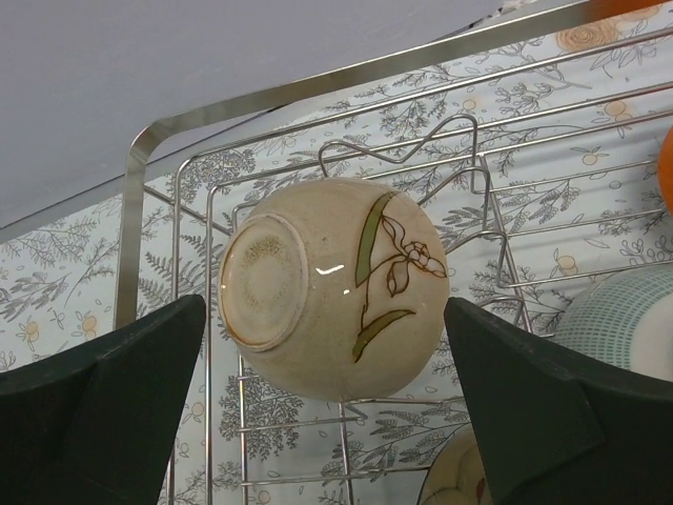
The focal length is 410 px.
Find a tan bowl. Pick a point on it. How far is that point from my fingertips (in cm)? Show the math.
Where the fingertips would meet: pixel (324, 306), depth ≈ 14.9 cm
Tan bowl: pixel (332, 289), depth ≈ 15.8 cm
Forward = object depth - fingertip depth = 15.8 - 14.9 = 0.9 cm
Right of the fingertips ≈ 0.3 cm
Down from the fingertips ≈ -0.5 cm
Total distance = √(forward² + right² + down²) = √(0.9² + 0.3² + (-0.5)²) = 1.1 cm
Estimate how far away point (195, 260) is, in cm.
32.0
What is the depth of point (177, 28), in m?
0.282
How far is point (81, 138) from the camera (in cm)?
34.3
